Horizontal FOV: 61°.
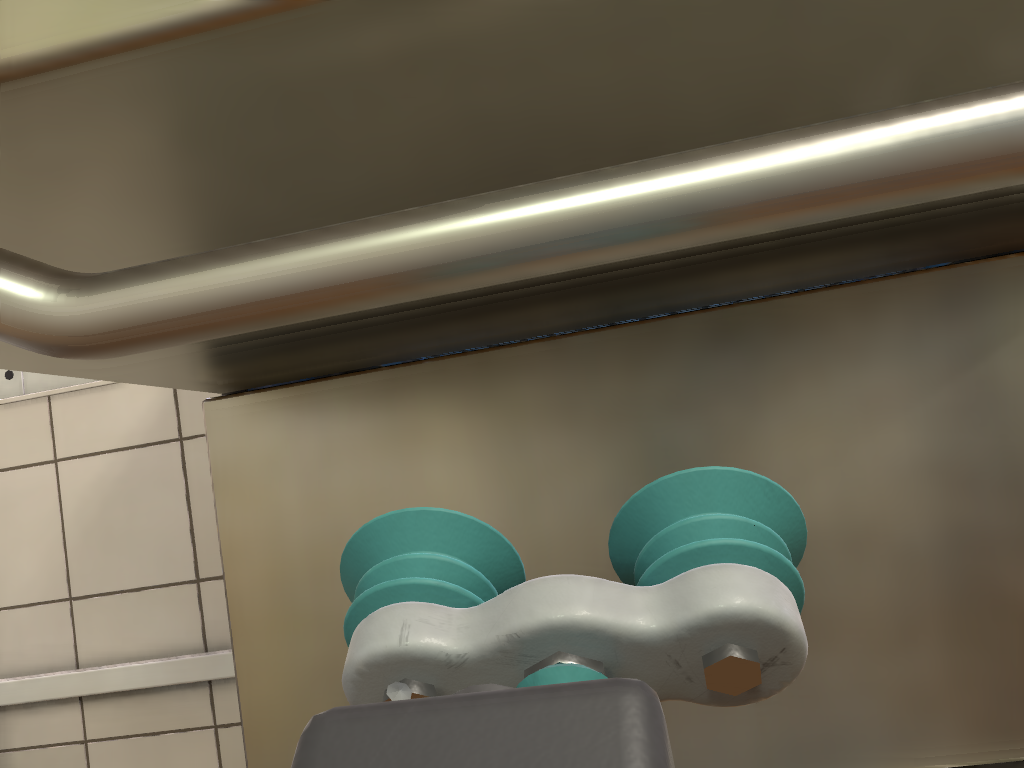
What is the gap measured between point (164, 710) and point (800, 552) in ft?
4.172

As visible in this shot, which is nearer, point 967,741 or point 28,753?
point 967,741

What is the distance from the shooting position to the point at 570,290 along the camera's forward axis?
0.426m

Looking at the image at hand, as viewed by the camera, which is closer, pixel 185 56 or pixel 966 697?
pixel 185 56

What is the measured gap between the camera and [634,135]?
9.02 inches

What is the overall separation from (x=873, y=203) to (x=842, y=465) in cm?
38.2

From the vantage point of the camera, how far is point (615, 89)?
198 mm

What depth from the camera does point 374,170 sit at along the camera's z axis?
0.225m

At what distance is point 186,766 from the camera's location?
120.9 centimetres

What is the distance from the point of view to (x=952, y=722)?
48.5 centimetres

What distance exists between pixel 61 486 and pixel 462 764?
4.498 feet

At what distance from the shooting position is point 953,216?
394mm

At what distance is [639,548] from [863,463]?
401mm

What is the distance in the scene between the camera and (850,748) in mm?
493

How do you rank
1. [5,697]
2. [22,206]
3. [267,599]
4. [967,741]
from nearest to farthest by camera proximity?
[22,206] → [967,741] → [267,599] → [5,697]

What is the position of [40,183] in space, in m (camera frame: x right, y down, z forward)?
(-0.108, -0.046, 0.200)

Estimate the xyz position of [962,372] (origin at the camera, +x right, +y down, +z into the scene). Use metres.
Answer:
(0.255, -0.007, 0.496)

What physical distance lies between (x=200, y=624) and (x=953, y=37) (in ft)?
4.013

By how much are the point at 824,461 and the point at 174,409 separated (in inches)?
39.13

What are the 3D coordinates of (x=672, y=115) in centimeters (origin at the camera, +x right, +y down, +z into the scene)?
(4.0, -6.7, 21.9)

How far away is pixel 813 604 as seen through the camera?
50.2 centimetres

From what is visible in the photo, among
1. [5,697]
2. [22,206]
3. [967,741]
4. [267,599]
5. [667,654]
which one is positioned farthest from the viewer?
[5,697]

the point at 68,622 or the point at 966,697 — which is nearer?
the point at 966,697
